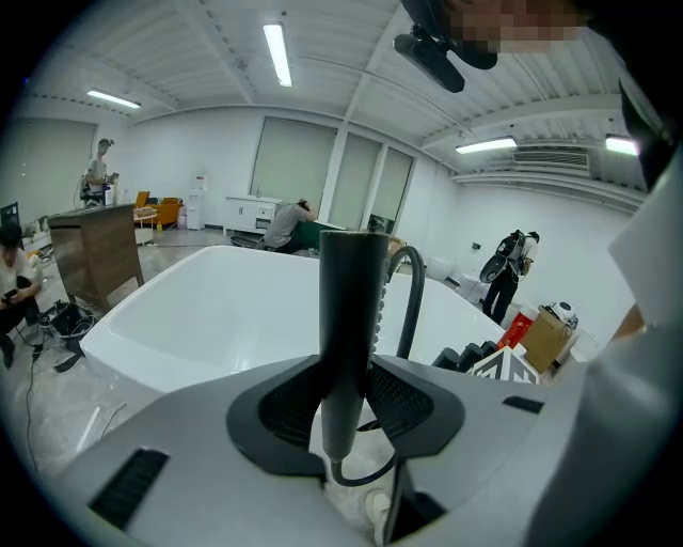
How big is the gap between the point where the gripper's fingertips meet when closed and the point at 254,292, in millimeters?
826

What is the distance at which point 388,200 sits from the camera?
11.549ft

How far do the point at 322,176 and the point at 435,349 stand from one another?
3.543 metres

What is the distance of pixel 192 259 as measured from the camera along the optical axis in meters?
0.533

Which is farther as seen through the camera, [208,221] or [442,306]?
[208,221]

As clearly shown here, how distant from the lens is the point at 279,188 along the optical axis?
3036 mm

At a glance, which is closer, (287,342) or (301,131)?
(287,342)

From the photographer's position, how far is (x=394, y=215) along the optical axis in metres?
3.693

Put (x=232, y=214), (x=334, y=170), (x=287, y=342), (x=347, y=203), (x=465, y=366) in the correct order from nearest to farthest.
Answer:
(x=465, y=366) → (x=287, y=342) → (x=232, y=214) → (x=334, y=170) → (x=347, y=203)

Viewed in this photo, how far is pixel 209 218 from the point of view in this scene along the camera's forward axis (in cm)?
286.9

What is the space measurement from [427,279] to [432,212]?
11.185 feet

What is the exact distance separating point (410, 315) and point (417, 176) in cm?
413.2

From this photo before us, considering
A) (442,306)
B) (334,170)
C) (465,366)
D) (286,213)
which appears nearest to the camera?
(465,366)

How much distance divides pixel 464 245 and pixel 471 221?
0.581 metres

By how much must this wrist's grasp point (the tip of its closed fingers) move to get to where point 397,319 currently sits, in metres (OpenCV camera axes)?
(0.379, 0.249, 0.953)

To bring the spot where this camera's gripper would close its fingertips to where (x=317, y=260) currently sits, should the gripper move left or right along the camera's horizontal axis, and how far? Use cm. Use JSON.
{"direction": "left", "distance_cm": 13.7}

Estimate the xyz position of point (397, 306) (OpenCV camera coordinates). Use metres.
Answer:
(0.374, 0.199, 1.036)

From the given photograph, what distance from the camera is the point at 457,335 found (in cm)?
83.0

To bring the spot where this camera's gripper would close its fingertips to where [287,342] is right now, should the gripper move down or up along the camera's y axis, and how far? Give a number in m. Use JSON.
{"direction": "down", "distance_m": 0.317}

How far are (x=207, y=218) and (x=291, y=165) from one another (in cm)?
218.4

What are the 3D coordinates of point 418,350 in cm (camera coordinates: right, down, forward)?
(54.8, 52.9, 102.3)

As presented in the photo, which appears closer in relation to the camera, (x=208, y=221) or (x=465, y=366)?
(x=465, y=366)

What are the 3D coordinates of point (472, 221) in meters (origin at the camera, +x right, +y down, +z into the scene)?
(3.045, -1.275, 3.058)

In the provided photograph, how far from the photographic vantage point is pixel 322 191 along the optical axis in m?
3.234

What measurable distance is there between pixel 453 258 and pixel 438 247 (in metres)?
0.535

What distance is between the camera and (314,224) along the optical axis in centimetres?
281.4

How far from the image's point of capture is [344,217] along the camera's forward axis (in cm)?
354.6
